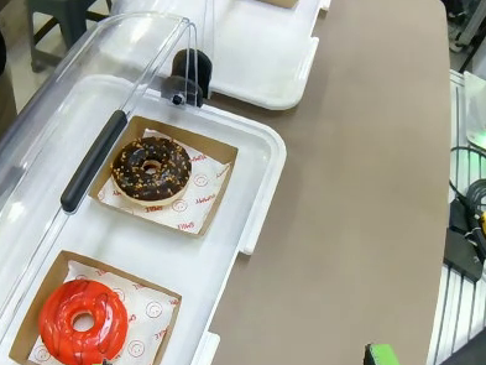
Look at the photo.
width of the chocolate donut seen at (150, 170) in scene ... 0.091 meters
the red donut seen at (76, 348) distance from lens ... 0.419 meters
the white display tray seen at (260, 46) to the chocolate donut seen at (150, 170) dist ... 0.330 meters
which nearer the chocolate donut seen at (150, 170) vs the white display tray seen at (260, 46) ... the chocolate donut
